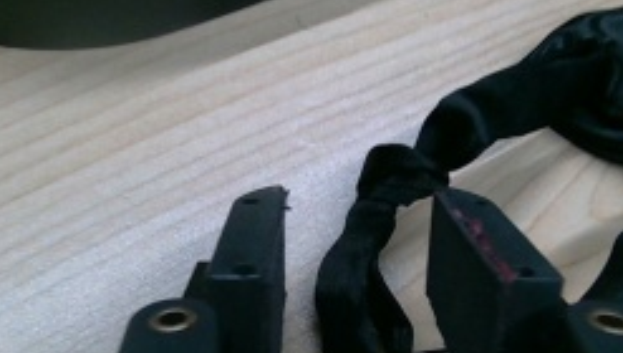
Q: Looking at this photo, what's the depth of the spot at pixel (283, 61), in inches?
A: Around 6.0 inches
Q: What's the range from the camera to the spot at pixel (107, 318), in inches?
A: Around 4.4 inches
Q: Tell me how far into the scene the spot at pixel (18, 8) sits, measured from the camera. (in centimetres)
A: Around 13.3 centimetres
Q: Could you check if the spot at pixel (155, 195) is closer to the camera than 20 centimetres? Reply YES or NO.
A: YES
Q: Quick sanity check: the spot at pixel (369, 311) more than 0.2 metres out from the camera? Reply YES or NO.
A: NO
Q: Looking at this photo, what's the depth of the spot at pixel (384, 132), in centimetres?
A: Around 14.2 centimetres
